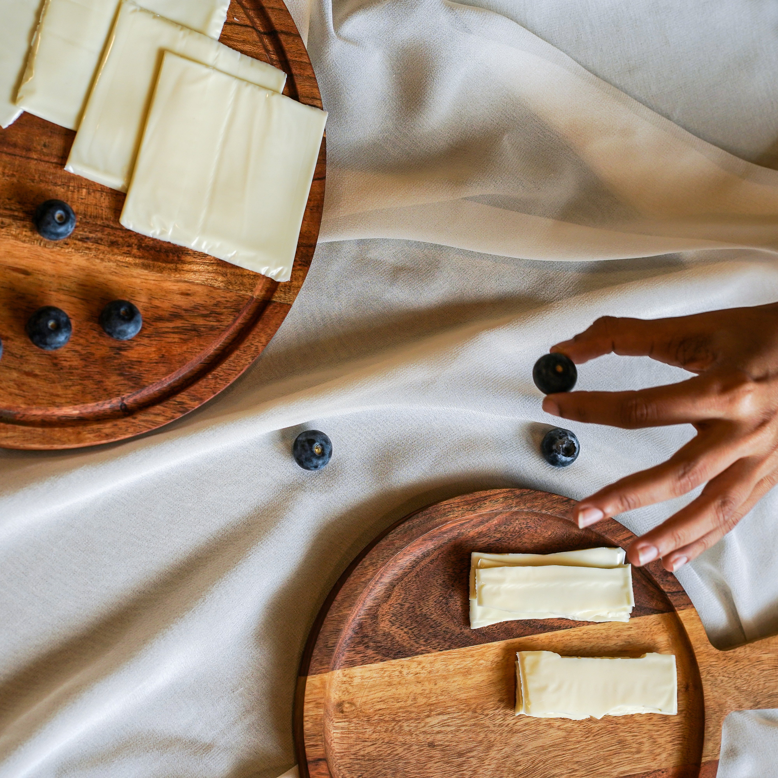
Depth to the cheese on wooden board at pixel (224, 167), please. approximately 18.5 in
